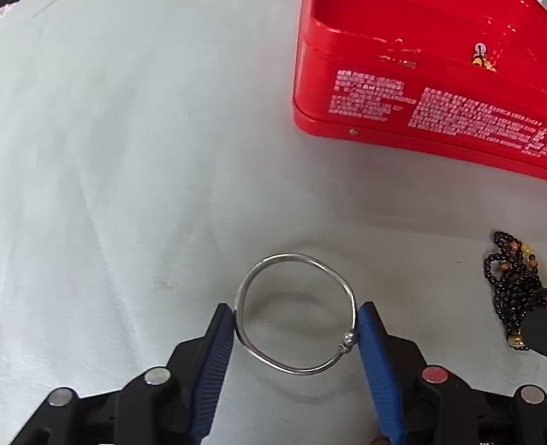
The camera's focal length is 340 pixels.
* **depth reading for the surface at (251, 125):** 0.185 meters
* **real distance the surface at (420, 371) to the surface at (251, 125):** 0.151 meters
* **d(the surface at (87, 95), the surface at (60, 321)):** 0.147 meters
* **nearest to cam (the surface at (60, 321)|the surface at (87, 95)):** the surface at (60, 321)
